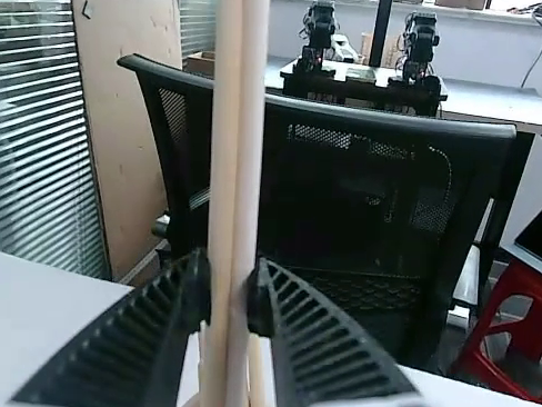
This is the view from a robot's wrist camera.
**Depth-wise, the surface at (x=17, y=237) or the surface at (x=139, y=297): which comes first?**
the surface at (x=139, y=297)

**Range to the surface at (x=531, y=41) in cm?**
194.2 cm

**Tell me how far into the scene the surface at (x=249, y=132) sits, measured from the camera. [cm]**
12.6 cm

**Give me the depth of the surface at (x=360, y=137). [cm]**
61.8 cm

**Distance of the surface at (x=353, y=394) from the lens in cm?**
8.6 cm

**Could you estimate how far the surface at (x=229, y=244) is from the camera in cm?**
13.1 cm

